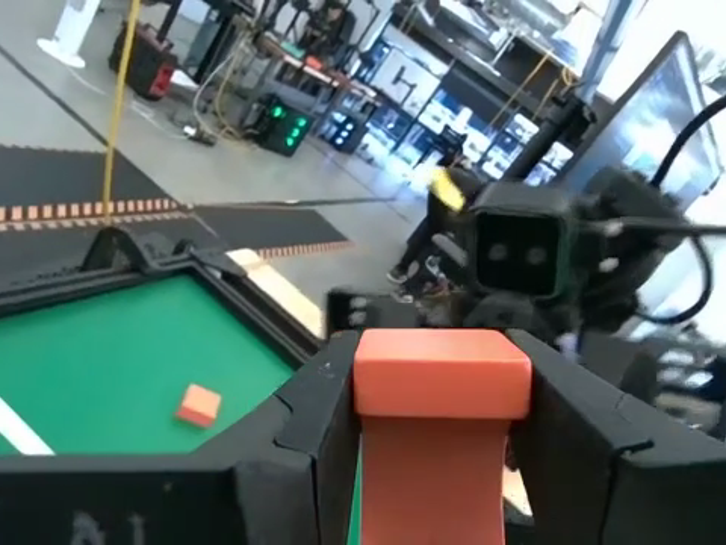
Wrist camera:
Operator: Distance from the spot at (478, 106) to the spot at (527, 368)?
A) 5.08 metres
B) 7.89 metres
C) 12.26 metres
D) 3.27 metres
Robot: A
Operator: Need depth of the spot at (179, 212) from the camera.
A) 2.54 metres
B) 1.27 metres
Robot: A
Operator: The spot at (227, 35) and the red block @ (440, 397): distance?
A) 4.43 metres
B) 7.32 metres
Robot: A
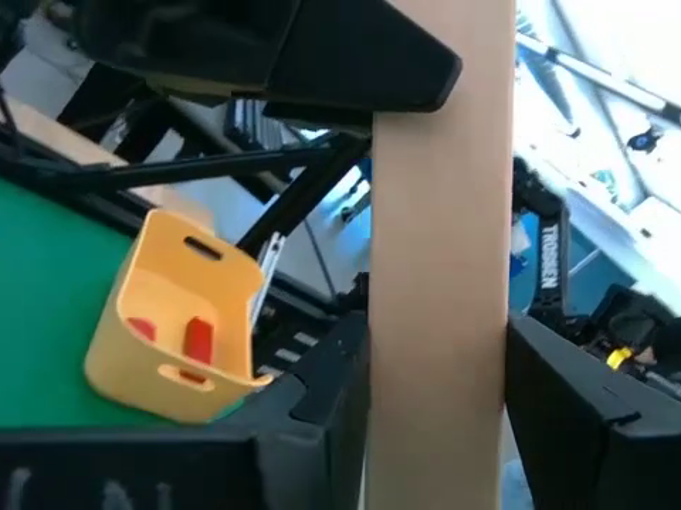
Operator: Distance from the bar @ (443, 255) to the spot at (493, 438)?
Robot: 0.04 metres
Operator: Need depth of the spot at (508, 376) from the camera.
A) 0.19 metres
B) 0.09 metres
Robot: B
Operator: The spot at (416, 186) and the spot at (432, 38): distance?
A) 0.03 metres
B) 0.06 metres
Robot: A
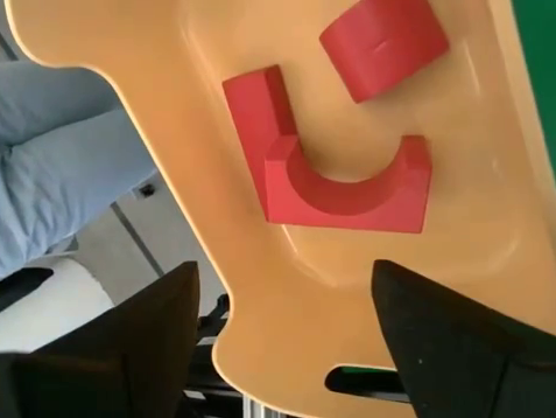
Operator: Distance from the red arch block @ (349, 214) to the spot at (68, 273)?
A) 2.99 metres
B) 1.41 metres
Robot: B
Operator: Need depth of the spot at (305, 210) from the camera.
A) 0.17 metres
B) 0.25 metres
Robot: A
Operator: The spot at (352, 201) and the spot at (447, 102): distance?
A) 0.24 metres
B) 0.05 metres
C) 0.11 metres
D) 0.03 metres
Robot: B
